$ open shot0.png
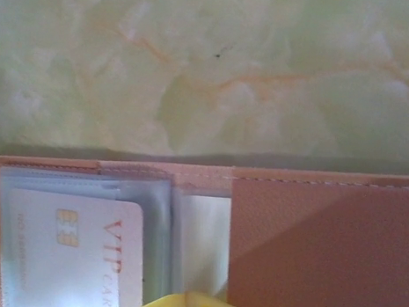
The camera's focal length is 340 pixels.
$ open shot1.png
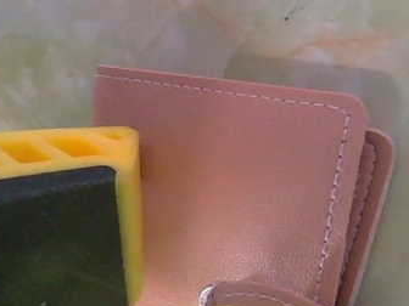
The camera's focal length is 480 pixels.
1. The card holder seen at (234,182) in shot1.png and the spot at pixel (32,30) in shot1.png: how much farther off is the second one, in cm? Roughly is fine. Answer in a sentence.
The camera's distance to the spot at pixel (32,30) in shot1.png is greater than its distance to the card holder seen at (234,182) in shot1.png by 5 centimeters.
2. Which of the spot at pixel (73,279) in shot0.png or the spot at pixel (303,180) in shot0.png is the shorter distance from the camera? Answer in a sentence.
Comparing the spot at pixel (73,279) in shot0.png with the spot at pixel (303,180) in shot0.png, the nearer to the camera is the spot at pixel (303,180) in shot0.png.
